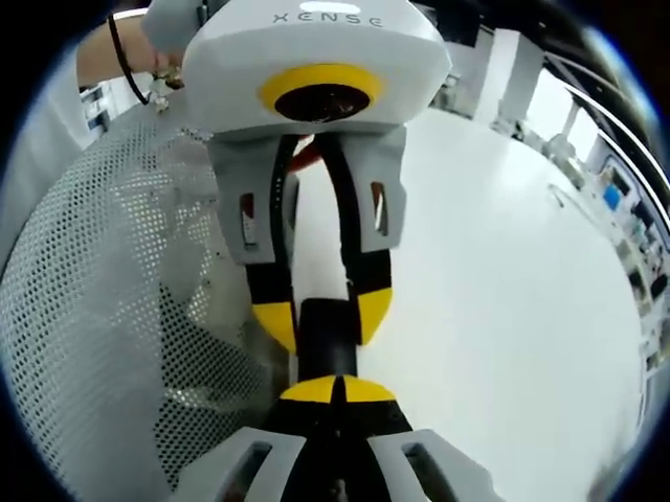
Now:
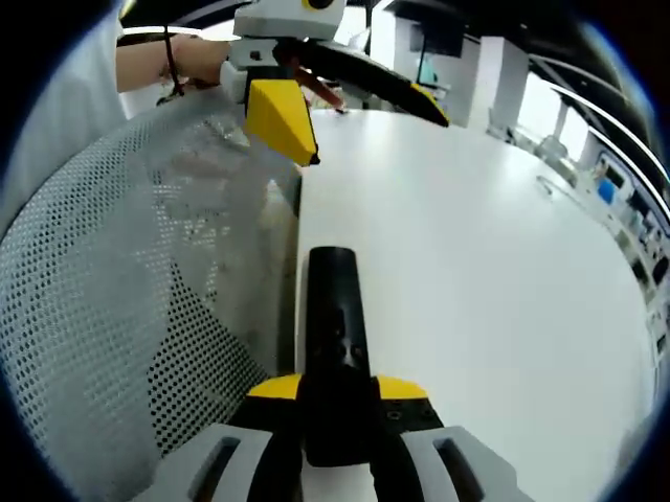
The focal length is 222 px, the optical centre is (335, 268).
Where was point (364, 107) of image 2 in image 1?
hidden
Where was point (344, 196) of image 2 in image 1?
hidden
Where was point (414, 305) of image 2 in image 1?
[414, 363]
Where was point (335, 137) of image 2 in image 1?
hidden
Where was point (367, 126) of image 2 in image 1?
hidden
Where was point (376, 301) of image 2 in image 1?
[375, 359]
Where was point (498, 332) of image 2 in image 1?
[494, 385]
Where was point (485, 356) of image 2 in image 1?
[476, 411]
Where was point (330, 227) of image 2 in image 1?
[329, 260]
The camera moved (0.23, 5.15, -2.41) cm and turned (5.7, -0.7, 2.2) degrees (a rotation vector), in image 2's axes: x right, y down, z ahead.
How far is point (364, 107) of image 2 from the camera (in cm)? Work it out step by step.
In image 1: hidden, so can't triangulate
Depth ≈ 77.6 cm
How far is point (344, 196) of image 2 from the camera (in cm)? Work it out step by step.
In image 1: hidden, so can't triangulate
Depth ≈ 24.6 cm
